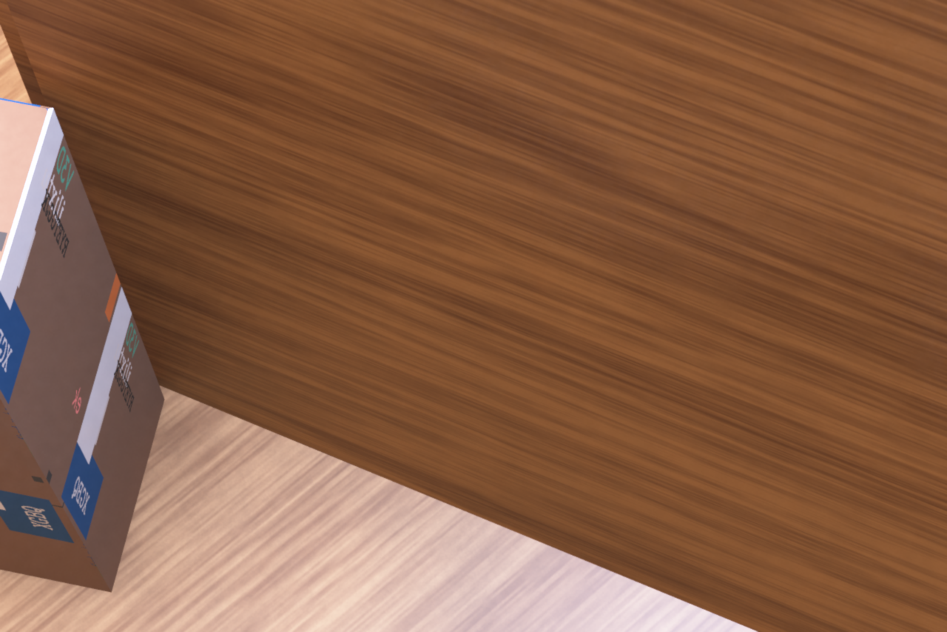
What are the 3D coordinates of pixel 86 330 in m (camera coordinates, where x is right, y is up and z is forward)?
(-0.105, -0.004, 0.633)

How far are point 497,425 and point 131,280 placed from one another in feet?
0.372

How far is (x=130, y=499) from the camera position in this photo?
0.730m

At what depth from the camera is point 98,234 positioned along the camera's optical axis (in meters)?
0.626

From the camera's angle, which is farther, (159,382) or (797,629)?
(159,382)

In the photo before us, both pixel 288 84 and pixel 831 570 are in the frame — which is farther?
pixel 831 570

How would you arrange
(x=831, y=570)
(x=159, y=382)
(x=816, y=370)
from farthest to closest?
(x=159, y=382) → (x=831, y=570) → (x=816, y=370)

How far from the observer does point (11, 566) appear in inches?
28.50

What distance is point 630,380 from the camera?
57.4cm

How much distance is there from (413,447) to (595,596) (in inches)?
3.09

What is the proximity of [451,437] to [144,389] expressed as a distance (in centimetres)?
10.5

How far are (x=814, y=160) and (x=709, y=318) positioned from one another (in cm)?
9.2

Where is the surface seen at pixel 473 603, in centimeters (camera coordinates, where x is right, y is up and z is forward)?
(0.0, -8.9, 72.7)

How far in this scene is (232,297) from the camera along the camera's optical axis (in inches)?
25.36

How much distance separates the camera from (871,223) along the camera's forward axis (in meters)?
0.447

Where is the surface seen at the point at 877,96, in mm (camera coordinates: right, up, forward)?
(70, 38, 403)

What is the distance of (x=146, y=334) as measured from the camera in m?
0.710

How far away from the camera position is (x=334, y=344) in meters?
0.644

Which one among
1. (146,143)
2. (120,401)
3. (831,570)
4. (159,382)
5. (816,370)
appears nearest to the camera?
(816,370)

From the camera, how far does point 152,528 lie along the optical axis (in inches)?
29.00

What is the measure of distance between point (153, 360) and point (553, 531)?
0.444ft

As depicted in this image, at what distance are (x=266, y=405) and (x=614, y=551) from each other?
0.381ft
